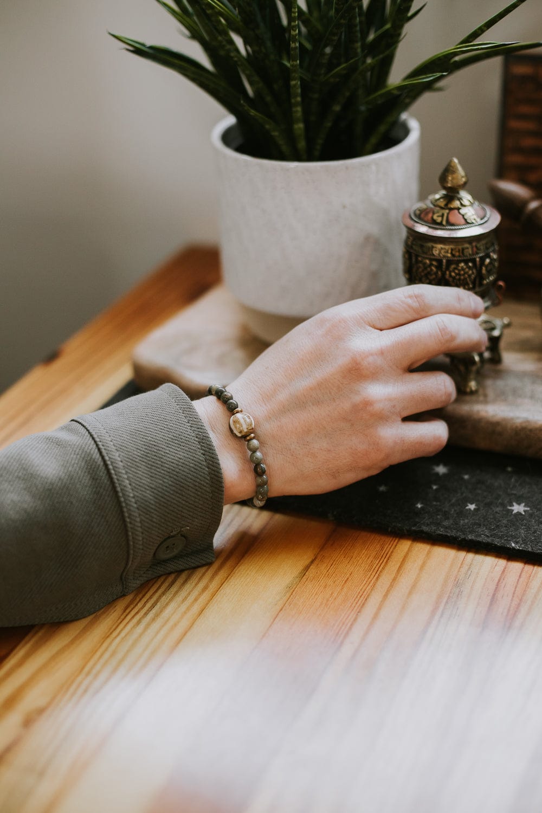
Operator: Give me a length estimate for the ornate metal container at (458, 258).
Robot: 5.0 in.
Operator: From this photo, how wide is the ornate metal container at (458, 258)?
Robot: 2.2 in.
Operator: Ignore everything else; how wide is the container lid?
Robot: 2.0 in.
Operator: Say how far the white ceramic planter at (310, 227) is from the jacket cuff at (160, 481).
Robot: 7.7 in.
Operator: Width of the white ceramic planter please.
Robot: 5.2 in.
Operator: How long is the beaded bracelet please?
Robot: 2.8 in.
Operator: I'd like the distance from the camera to the jacket cuff.
Robot: 23.2 in.
